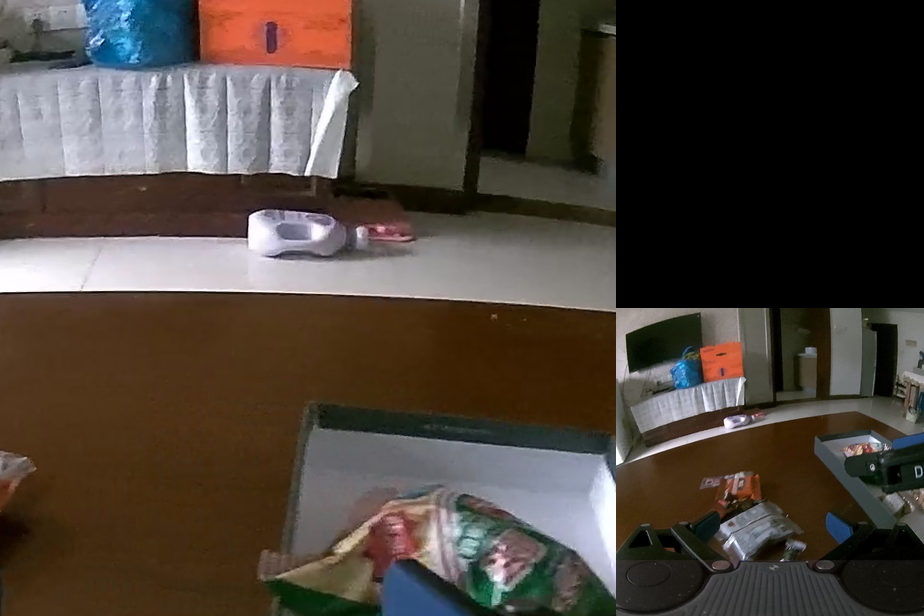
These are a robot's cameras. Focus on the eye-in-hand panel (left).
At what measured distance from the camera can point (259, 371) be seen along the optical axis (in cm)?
44.9

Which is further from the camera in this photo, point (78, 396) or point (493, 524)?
point (78, 396)

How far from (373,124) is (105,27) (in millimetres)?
957

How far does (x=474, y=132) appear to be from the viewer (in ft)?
7.581

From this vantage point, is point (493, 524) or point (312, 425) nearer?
point (493, 524)

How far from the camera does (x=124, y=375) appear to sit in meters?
0.431

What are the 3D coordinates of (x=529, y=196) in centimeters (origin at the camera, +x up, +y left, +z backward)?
(48.9, -95.0, -277.4)

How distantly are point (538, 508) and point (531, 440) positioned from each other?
0.117ft

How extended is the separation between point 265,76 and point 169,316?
139.5 centimetres

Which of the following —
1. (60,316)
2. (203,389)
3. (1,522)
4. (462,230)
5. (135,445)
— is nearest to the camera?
(1,522)

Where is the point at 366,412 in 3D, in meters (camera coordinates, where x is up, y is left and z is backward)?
(-0.052, -0.030, -0.344)

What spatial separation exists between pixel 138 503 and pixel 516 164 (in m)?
3.293

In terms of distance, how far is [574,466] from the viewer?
0.345 meters

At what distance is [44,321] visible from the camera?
0.489 metres

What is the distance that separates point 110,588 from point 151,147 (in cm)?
169.3

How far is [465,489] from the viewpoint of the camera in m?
0.340

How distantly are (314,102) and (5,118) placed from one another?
2.817ft

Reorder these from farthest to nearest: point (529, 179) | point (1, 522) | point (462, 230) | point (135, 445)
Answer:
point (529, 179)
point (462, 230)
point (135, 445)
point (1, 522)

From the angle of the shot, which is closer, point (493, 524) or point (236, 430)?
point (493, 524)

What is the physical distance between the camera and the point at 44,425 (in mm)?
377

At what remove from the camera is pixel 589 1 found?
3294mm

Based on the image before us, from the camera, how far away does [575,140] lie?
3.614 metres

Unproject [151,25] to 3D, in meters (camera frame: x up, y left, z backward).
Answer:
(0.769, 0.385, -1.682)
